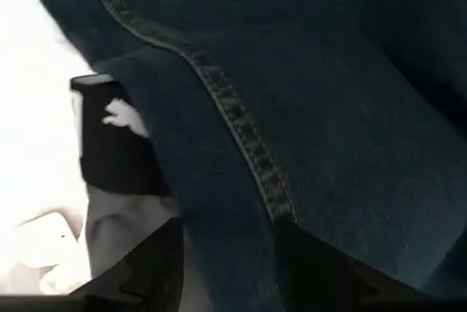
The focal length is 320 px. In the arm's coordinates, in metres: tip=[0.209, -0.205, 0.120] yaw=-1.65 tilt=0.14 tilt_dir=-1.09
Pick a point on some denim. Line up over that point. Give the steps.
Denim: pixel (318, 104)
Spot straight below the gripper: (226, 232)
Gap right in the picture: about 0.041 m
Gap up in the picture: about 0.041 m
Picture right, in the arm's axes = (cos(yaw), sin(yaw)) = (cos(-1.65), sin(-1.65)) = (-0.079, -0.997)
Picture up, in the arm's axes = (-sin(yaw), cos(yaw)) = (0.997, -0.079)
Move = gap right * picture right + gap up * picture up = 0.041 * (-0.079, -0.997) + 0.041 * (0.997, -0.079) = (0.038, -0.044) m
Target = tip + move = (0.209, -0.205) + (0.038, -0.044) = (0.247, -0.249) m
Length of the move = sqrt(0.038^2 + (-0.044)^2) = 0.058 m
Lined up before the move (within 0.02 m)? 0.058 >= 0.02, so no
